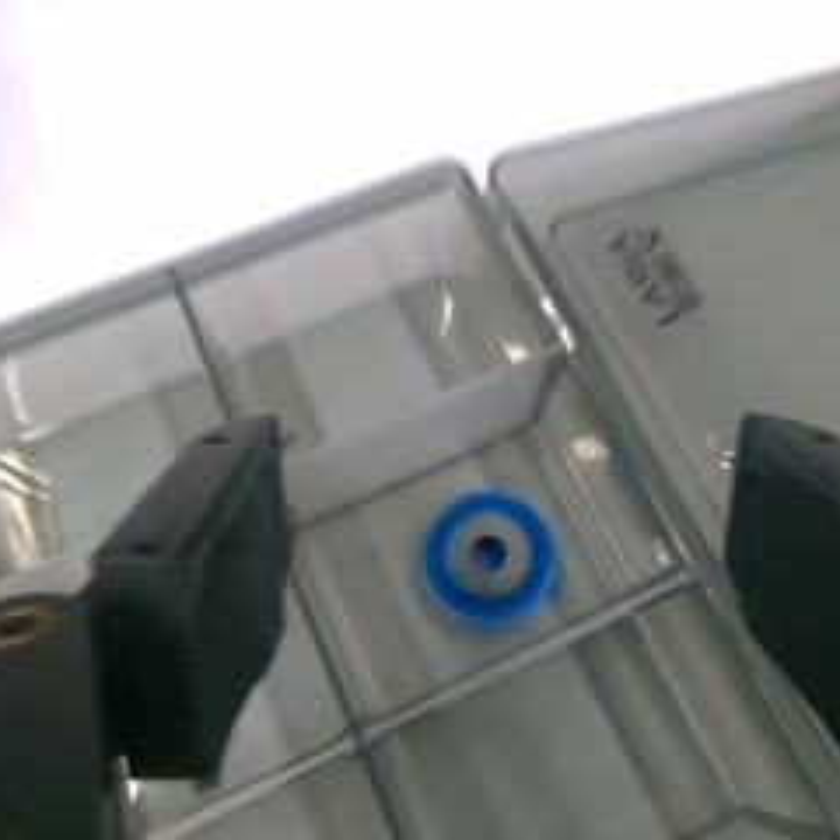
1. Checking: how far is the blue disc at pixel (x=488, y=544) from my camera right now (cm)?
16.9
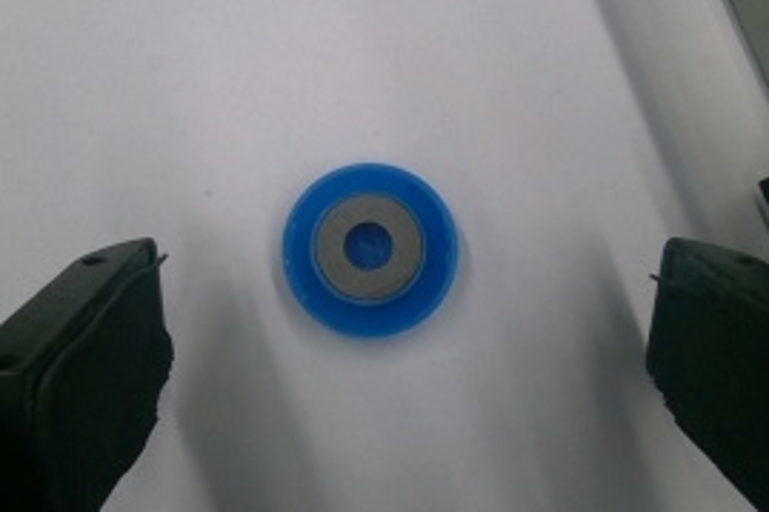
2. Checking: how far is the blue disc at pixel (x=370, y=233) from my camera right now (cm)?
10.4
